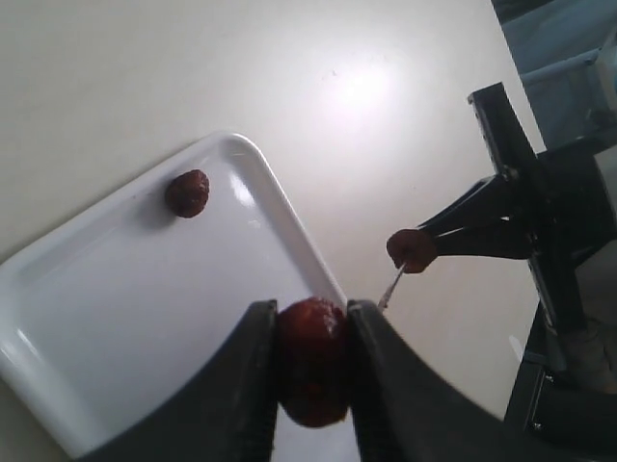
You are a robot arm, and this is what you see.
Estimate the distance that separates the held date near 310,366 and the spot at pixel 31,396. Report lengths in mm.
about 168 millimeters
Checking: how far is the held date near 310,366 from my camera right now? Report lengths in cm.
about 10.6 centimeters
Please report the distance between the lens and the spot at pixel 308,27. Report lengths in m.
about 0.411 meters
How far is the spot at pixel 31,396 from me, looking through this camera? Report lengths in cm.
about 21.1 centimeters
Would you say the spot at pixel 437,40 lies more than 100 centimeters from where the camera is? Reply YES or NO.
NO
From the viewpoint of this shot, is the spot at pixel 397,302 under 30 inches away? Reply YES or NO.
YES
